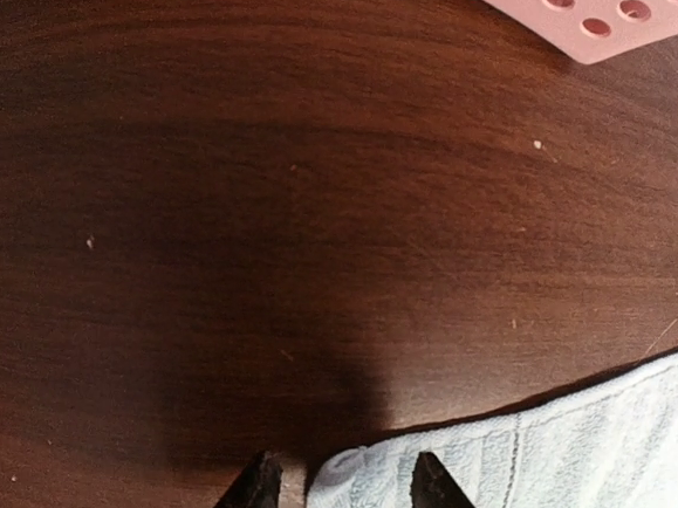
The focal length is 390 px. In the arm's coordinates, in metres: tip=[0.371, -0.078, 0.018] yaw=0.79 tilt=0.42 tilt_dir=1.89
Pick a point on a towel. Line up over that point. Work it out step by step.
Towel: pixel (602, 461)
Spot straight below the gripper: (336, 453)
Offset right in the image ≈ 0.115 m
Offset up in the image ≈ -0.031 m
Image right, in the arm's axes = (cos(yaw), sin(yaw)) = (cos(0.79), sin(0.79)) = (0.704, 0.710)
Image up, in the arm's axes = (-sin(yaw), cos(yaw)) = (-0.710, 0.704)
Move = offset right × image right + offset up × image up = 0.115 × (0.704, 0.710) + (-0.031) × (-0.710, 0.704) = (0.103, 0.060) m
Target = tip + move = (0.371, -0.078) + (0.103, 0.060) = (0.474, -0.018) m
Length of the move = √(0.103² + 0.060²) = 0.119 m
Lined up already (within 0.02 m)? 0.119 ≥ 0.02, so no
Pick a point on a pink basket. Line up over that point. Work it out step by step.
Pink basket: pixel (596, 16)
Spot straight below the gripper: (336, 453)
Offset right in the image ≈ 0.068 m
Offset up in the image ≈ 0.123 m
Image right, in the arm's axes = (cos(yaw), sin(yaw)) = (cos(0.79), sin(0.79)) = (0.704, 0.710)
Image up, in the arm's axes = (-sin(yaw), cos(yaw)) = (-0.710, 0.704)
Move = offset right × image right + offset up × image up = 0.068 × (0.704, 0.710) + 0.123 × (-0.710, 0.704) = (-0.039, 0.135) m
Target = tip + move = (0.371, -0.078) + (-0.039, 0.135) = (0.332, 0.057) m
Length of the move = √((-0.039)² + 0.135²) = 0.141 m
Lined up already (within 0.02 m)? 0.141 ≥ 0.02, so no
